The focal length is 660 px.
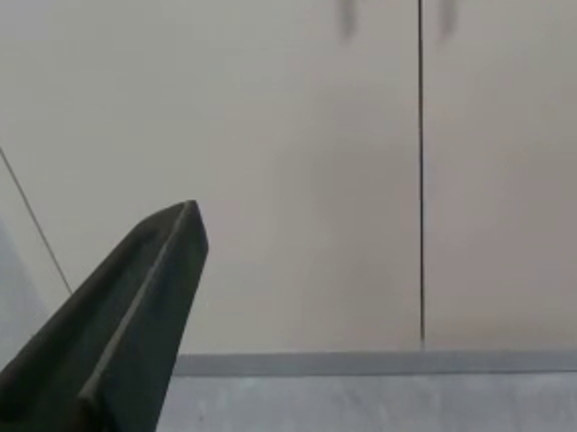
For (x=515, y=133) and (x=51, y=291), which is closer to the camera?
(x=515, y=133)

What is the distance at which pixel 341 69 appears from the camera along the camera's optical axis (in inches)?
22.23

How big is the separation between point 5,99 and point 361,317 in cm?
42.3

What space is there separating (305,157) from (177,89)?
129mm

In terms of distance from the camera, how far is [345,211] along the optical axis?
66.0 centimetres

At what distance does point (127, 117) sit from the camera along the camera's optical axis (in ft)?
2.035

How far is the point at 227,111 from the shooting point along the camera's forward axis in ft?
1.983

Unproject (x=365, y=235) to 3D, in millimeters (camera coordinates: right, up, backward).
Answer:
(83, -20, -678)

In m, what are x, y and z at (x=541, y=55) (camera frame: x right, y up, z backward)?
(0.216, 0.139, -0.530)

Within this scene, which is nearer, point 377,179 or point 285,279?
point 377,179

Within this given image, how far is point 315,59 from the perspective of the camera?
56.1cm

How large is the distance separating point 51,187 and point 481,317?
19.10 inches

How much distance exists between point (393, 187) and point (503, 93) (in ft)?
0.467

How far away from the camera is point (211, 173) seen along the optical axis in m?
0.649

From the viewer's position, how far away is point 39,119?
63.3 cm

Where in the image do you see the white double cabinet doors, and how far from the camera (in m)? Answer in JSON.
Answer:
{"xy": [423, 83], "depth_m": 0.562}

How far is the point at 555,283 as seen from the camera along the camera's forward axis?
69.3cm

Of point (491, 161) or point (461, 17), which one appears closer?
point (461, 17)
